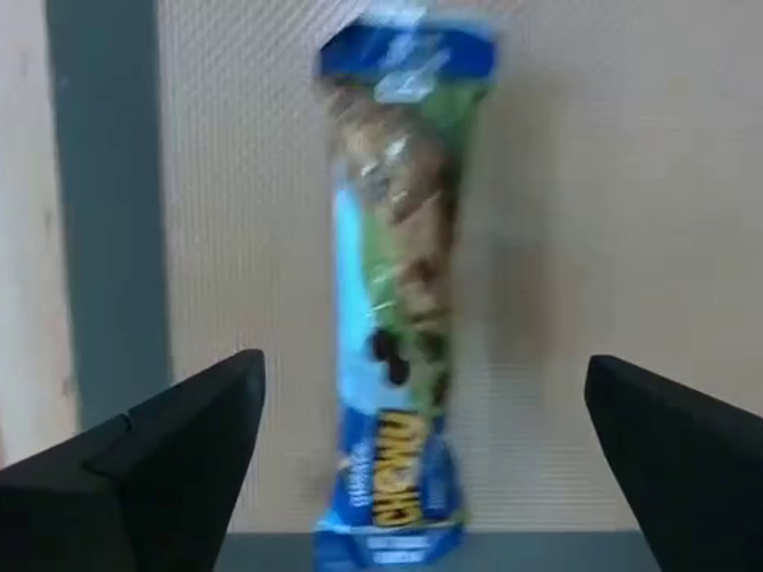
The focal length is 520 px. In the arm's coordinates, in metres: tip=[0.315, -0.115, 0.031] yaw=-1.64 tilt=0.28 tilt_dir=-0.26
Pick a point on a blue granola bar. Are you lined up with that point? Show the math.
Blue granola bar: at (401, 302)
Where the gripper would land: (425, 358)
Error right in the image ≈ -0.006 m
Error up in the image ≈ 0.015 m
Image right, in the arm's axes = (cos(yaw), sin(yaw)) = (cos(-1.64), sin(-1.64)) = (-0.069, -0.998)
Image up, in the arm's axes = (-sin(yaw), cos(yaw)) = (0.998, -0.069)
Move = error right × image right + error up × image up = -0.006 × (-0.069, -0.998) + 0.015 × (0.998, -0.069) = (0.015, 0.005) m
Target = tip + move = (0.315, -0.115) + (0.015, 0.005) = (0.330, -0.110) m
Distance to move = √(0.015² + 0.005²) = 0.016 m
Lined up (within 0.02 m)? 0.016 < 0.02, so yes
